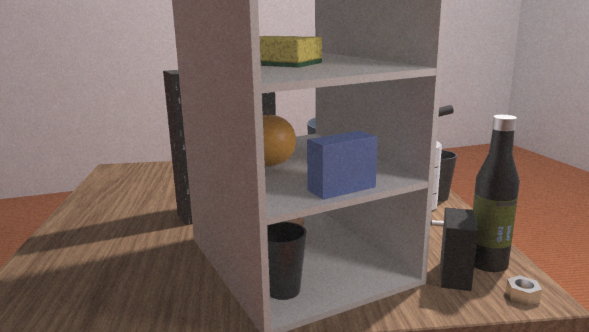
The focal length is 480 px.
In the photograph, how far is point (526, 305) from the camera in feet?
2.116

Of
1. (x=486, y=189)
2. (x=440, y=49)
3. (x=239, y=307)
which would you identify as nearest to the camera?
(x=440, y=49)

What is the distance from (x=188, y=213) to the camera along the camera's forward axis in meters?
0.901

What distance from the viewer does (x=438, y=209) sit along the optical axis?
954 mm

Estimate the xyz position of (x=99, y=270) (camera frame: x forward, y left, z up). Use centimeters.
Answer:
(75.6, 30.4, -16.3)

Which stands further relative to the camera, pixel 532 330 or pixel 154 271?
pixel 154 271

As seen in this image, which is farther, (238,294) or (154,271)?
(154,271)

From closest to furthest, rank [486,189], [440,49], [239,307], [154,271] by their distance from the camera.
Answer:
[440,49] → [239,307] → [486,189] → [154,271]

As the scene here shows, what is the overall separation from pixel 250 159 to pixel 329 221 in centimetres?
38.8

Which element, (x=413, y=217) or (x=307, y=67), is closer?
(x=307, y=67)

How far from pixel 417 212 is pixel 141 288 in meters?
0.412

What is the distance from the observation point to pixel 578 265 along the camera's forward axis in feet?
8.134

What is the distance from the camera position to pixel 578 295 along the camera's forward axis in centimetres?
222.3

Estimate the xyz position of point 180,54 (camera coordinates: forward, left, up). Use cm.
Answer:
(73.2, 17.2, 16.9)

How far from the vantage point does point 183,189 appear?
884 millimetres

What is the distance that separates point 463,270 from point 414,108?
236 millimetres

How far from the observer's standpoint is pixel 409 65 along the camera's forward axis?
2.076 feet

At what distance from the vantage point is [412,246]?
0.701 m

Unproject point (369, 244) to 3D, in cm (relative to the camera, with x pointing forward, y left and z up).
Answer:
(80.1, -12.5, -13.0)

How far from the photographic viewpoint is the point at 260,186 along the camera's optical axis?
0.531 m

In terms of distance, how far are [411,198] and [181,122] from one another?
418mm

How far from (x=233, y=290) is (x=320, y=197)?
19.6cm

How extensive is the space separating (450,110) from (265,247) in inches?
31.59
